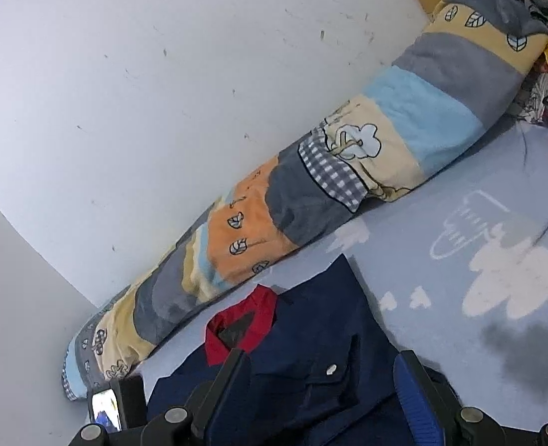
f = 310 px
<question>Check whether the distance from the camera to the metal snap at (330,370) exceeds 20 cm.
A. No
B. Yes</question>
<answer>B</answer>
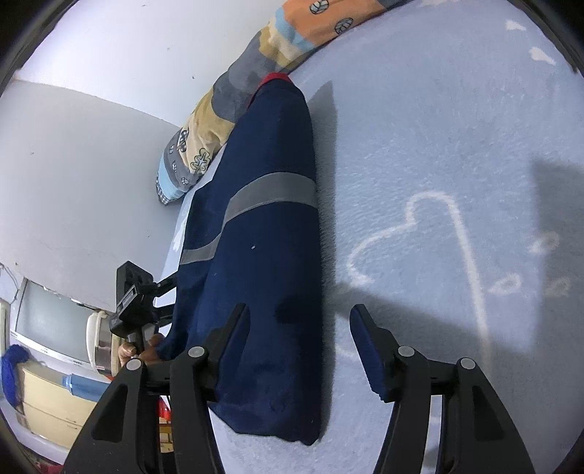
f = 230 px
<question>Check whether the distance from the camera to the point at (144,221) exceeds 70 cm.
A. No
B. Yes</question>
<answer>B</answer>
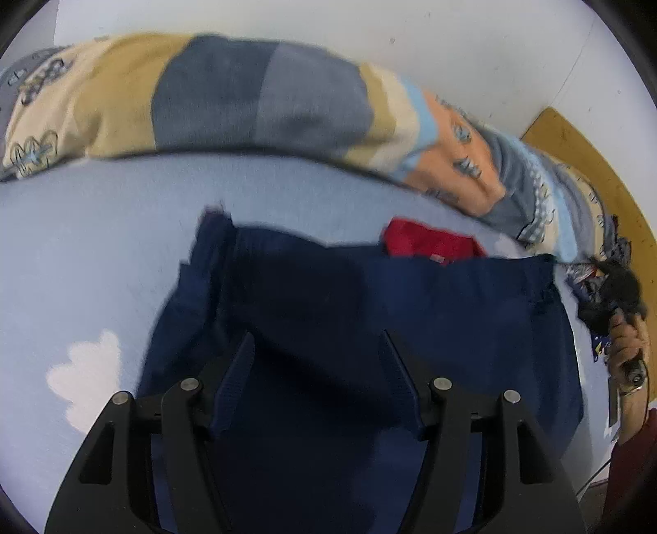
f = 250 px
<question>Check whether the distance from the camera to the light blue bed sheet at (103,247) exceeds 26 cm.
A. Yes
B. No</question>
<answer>B</answer>
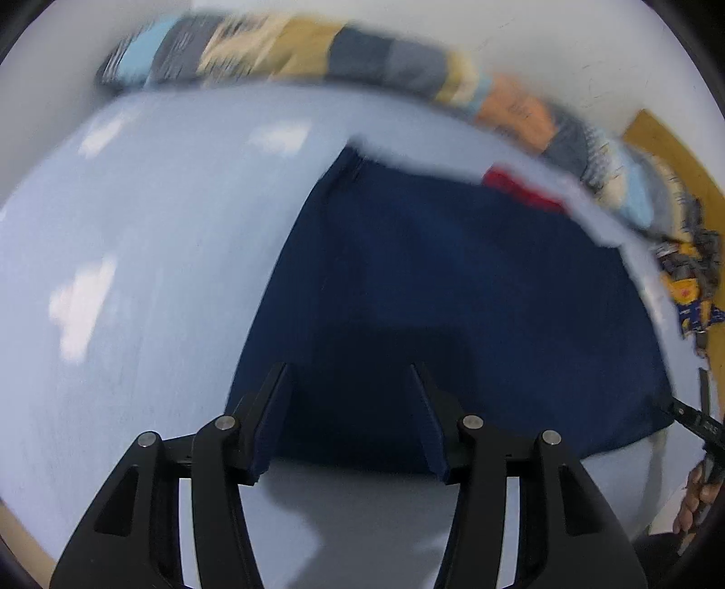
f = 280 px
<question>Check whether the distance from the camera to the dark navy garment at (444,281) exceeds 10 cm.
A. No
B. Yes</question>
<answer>B</answer>
